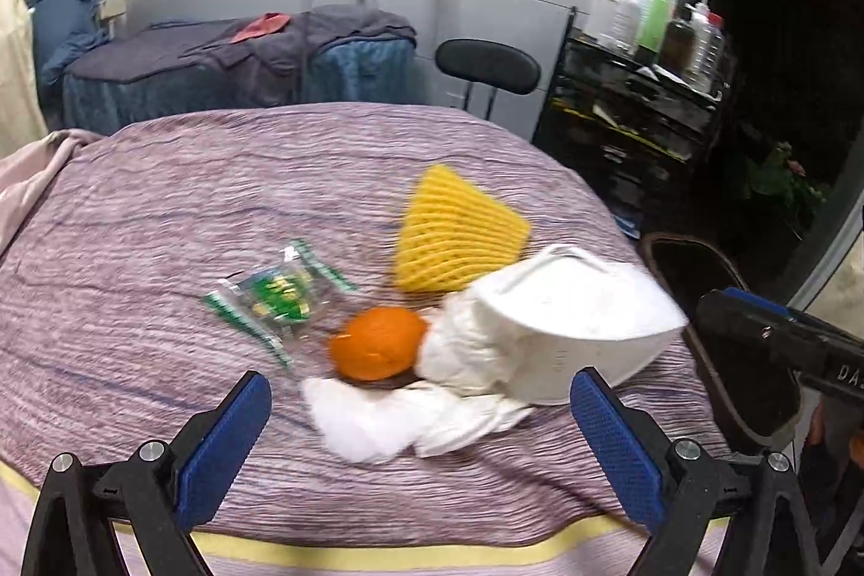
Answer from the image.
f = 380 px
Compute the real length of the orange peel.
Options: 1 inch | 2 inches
2 inches
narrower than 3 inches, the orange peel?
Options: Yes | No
Yes
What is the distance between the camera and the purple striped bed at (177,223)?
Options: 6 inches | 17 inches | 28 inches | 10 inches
10 inches
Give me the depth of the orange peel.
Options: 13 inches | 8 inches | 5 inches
8 inches
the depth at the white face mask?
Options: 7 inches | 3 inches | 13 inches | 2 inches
7 inches
